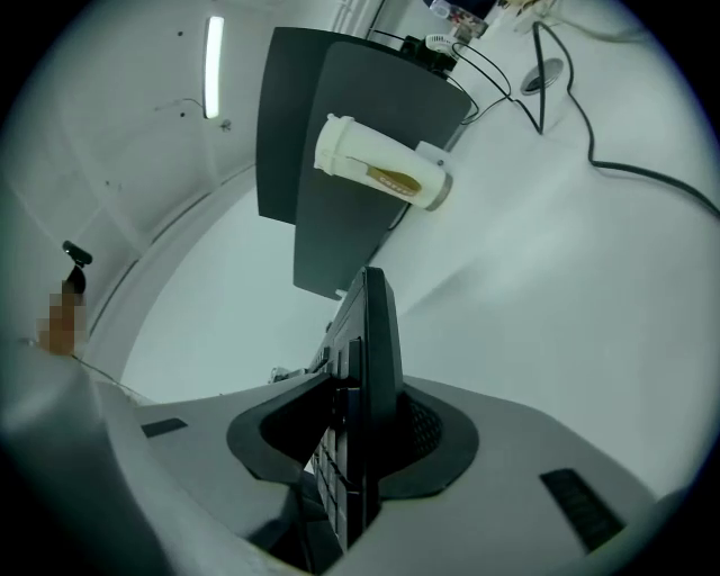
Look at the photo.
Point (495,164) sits 12 cm from the camera.
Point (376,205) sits 36 cm from the camera.
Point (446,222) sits 19 cm from the camera.
